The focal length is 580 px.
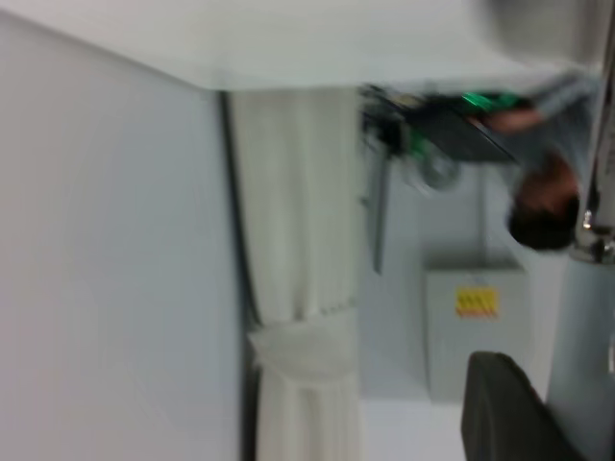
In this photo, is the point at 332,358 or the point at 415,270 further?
the point at 415,270

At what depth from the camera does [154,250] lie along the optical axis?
612mm

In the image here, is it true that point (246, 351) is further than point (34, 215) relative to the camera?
Yes

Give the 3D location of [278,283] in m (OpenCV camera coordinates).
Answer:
(-0.040, 0.080, 0.970)

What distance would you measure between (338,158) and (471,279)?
2.316 meters

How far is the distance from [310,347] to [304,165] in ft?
1.021

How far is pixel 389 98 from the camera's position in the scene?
1.938 m

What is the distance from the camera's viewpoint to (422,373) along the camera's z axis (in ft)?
10.289

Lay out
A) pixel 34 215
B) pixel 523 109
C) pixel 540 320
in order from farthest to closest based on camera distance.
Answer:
1. pixel 540 320
2. pixel 523 109
3. pixel 34 215

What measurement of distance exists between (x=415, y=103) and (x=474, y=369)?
209.2 cm

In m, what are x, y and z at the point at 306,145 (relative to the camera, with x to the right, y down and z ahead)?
(0.006, -0.142, 0.919)

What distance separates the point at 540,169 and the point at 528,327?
0.872 m

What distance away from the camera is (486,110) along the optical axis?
204.6 centimetres

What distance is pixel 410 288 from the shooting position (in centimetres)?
314.2

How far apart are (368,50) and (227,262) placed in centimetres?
46.9

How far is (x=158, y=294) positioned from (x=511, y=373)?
0.543 metres

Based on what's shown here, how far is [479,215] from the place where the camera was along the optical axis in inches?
119.50

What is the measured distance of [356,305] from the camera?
3.334 feet

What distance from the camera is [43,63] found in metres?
0.418

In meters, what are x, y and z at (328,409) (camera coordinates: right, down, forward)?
(0.045, 0.303, 1.018)

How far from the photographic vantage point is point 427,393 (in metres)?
3.131

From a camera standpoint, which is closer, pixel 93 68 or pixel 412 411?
pixel 93 68

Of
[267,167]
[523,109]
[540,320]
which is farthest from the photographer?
[540,320]
